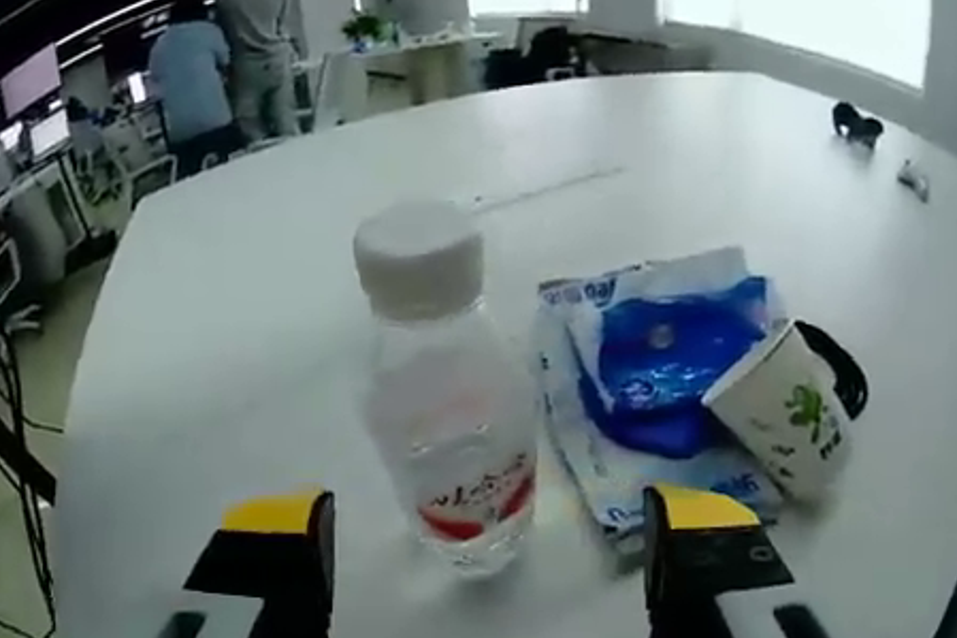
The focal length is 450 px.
Operator: How much is the width of the white cap?
Robot: 0.03 metres
Operator: Next, the distance between the white cap at (418, 252) and the bottle at (446, 402).
Robot: 0.04 metres
Operator: Is the white cap nearer to the camera than the bottle, or the other way round?
Robot: the white cap
